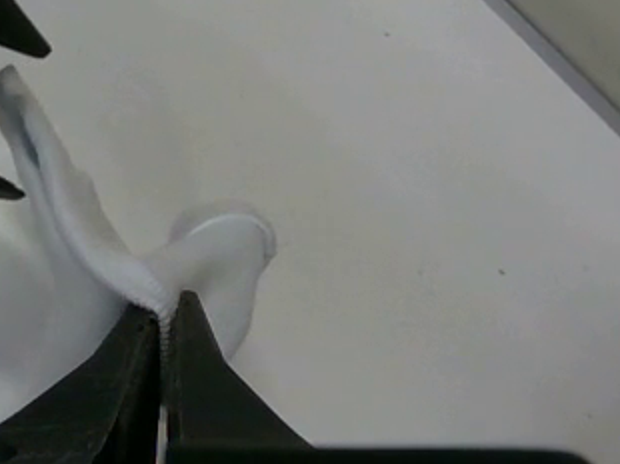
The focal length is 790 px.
distance from camera to the spot at pixel (471, 65)?
a. 5.5 in
b. 11.7 in
c. 24.8 in
d. 2.6 in
=> c.
Depth estimate for the spot at pixel (5, 443), please.
a. 1.4 in
b. 3.0 in
c. 0.3 in
d. 0.7 in
=> b.
Can you measure the spot at pixel (585, 397) to the spot at pixel (495, 113)?
a. 8.5 in
b. 3.0 in
c. 4.2 in
d. 6.0 in
=> a.
